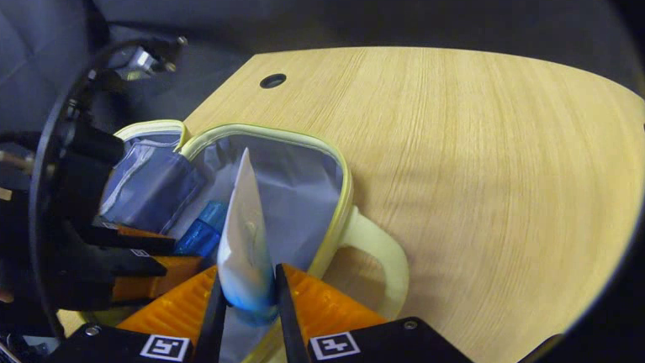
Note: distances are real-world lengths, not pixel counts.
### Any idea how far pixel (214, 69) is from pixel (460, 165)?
about 59.8 cm

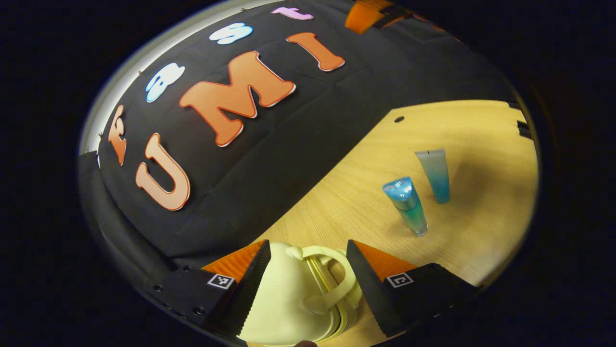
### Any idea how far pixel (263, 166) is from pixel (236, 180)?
about 13.0 cm

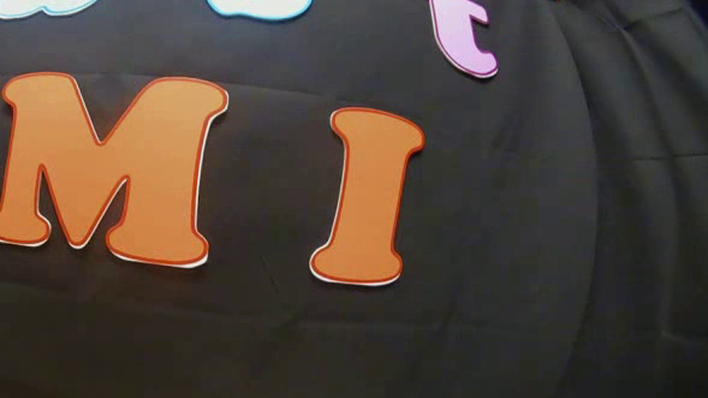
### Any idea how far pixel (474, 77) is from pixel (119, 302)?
about 74.7 cm

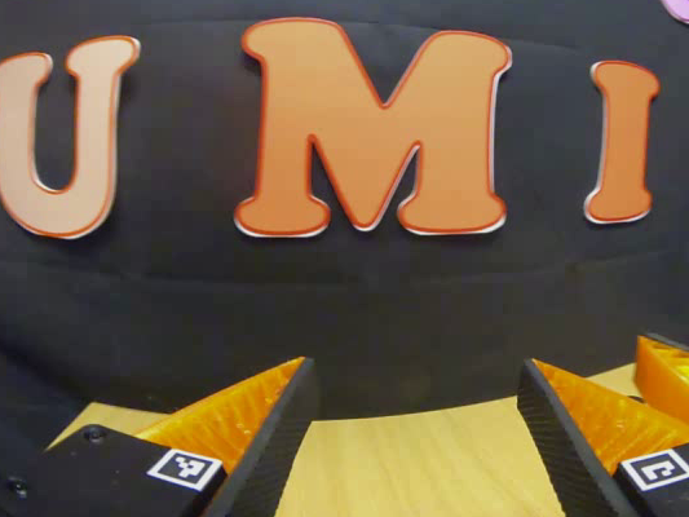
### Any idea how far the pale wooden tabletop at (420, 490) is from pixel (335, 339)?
about 29.0 cm

